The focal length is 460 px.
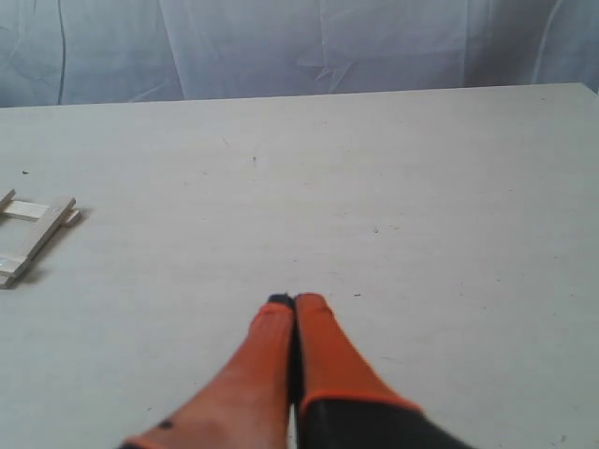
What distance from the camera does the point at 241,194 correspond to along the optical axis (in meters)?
0.471

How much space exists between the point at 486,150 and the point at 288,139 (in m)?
0.226

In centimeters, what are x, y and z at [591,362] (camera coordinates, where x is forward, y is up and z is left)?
(29.6, -10.0, -18.7)

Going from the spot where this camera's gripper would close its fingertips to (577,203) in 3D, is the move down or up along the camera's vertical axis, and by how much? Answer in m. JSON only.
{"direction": "up", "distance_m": 0.034}

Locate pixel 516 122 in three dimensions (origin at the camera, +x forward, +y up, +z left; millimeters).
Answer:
(564, 101, -265)

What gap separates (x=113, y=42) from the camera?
0.753m

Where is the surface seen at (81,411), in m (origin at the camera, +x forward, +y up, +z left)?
(0.290, -0.128, 0.135)

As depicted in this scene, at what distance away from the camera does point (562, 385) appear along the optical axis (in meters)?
0.284

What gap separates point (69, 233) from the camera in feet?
1.431

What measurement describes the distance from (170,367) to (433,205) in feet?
0.890

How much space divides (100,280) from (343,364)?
0.347 meters

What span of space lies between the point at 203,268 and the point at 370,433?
337mm

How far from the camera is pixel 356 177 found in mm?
484

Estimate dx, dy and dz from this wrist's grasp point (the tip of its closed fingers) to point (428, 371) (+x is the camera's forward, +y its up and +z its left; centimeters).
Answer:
(17.6, -7.4, -8.4)

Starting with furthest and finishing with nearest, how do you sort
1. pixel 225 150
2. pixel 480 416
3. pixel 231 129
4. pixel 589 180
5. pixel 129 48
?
pixel 129 48
pixel 231 129
pixel 225 150
pixel 589 180
pixel 480 416

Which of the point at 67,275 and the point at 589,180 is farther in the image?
the point at 589,180

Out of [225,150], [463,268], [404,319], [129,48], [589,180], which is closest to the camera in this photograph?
[404,319]

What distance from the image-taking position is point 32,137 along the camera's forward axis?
1.995 feet

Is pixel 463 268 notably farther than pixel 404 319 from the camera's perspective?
Yes

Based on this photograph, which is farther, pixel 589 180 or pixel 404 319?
pixel 589 180

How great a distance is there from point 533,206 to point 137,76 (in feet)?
2.120

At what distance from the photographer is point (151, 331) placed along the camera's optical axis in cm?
33.6

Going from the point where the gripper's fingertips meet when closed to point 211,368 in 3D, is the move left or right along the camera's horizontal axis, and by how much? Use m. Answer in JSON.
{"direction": "left", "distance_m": 0.057}

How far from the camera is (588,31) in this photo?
682mm

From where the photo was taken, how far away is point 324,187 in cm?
47.2

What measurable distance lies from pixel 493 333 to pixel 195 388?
20.3 cm

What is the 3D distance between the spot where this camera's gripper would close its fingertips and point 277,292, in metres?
0.242
